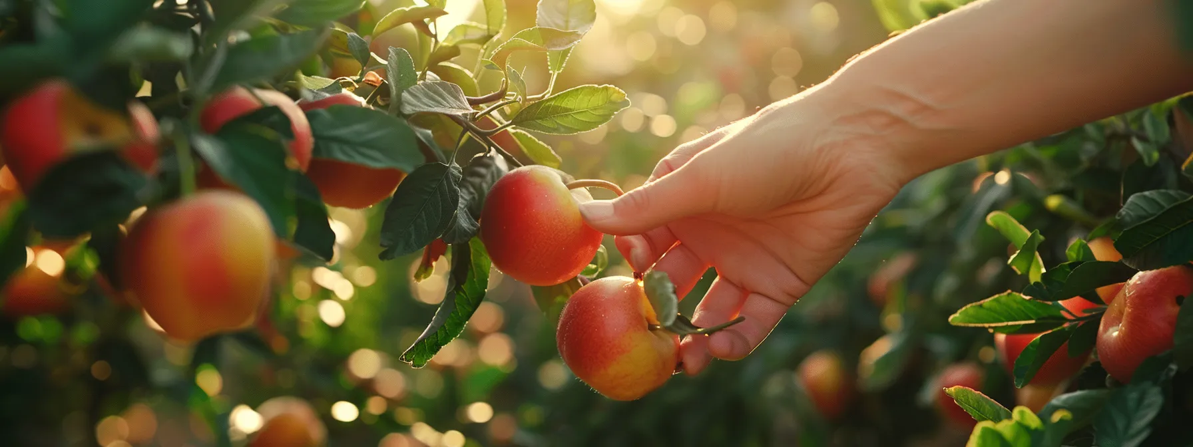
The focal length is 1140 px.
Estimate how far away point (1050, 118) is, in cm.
67.6
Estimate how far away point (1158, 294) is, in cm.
64.2
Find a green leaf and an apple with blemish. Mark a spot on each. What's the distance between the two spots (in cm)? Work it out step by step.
Green leaf: pixel (453, 302), depth ≈ 61.5 cm
Apple with blemish: pixel (616, 338), depth ≈ 62.5 cm
Gap across the image ≈ 9.0 cm
Depth gap = 62.5 - 61.5 = 1.0 cm
Straight-line distance = √(gap across the image² + depth gap²) = √(9.0² + 1.0²) = 9.1 cm
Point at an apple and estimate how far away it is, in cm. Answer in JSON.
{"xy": [200, 263], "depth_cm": 43.5}
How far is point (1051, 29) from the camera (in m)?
0.651
